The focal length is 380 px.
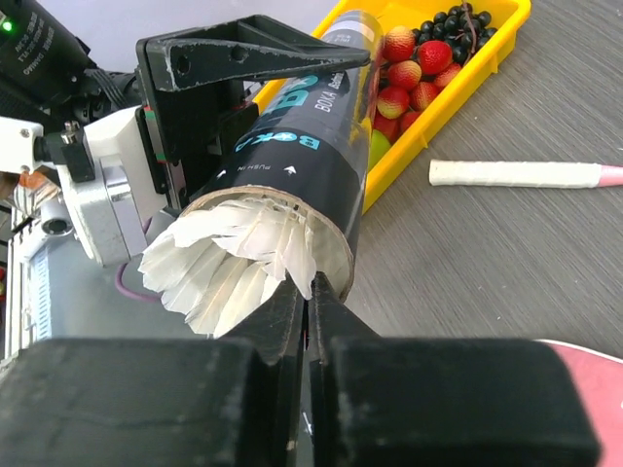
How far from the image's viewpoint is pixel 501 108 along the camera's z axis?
0.449 meters

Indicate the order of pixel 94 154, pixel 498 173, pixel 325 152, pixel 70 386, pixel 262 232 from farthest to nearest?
pixel 498 173
pixel 94 154
pixel 325 152
pixel 262 232
pixel 70 386

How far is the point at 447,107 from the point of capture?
0.441 meters

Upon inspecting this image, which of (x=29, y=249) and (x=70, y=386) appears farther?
(x=29, y=249)

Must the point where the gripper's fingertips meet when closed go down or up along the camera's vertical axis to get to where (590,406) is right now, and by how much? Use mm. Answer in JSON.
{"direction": "down", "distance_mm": 126}

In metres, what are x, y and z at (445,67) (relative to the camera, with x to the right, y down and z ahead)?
(0.157, -0.197, 0.450)

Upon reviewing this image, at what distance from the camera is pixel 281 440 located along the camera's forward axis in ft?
0.223

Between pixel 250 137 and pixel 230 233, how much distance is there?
50mm

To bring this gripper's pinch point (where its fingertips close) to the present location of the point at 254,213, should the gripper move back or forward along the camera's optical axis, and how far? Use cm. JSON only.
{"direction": "back", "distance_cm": 2.1}

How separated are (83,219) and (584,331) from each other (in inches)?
15.84

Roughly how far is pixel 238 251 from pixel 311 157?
0.045 metres

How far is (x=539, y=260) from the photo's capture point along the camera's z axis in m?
0.379

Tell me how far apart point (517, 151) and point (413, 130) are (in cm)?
12.1

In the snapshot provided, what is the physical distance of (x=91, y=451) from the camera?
0.094ft

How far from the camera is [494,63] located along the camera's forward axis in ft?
1.445

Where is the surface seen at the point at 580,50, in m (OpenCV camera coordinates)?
(0.306, -0.209, 0.431)

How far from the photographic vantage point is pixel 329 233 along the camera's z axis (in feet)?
0.432

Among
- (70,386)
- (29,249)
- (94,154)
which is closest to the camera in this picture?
(70,386)

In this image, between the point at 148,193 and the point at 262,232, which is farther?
the point at 148,193

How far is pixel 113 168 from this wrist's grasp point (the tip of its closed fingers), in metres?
0.099

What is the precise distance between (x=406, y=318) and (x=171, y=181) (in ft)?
0.978

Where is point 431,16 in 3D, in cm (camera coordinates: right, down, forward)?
(16.6, -30.4, 52.9)

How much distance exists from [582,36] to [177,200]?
491 mm

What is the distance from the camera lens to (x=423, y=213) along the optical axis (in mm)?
448

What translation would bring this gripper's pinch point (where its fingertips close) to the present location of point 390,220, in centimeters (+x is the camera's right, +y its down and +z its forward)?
(9.7, -3.3, 31.4)

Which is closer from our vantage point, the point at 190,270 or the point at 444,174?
the point at 190,270

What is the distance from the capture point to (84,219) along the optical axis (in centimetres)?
15.7
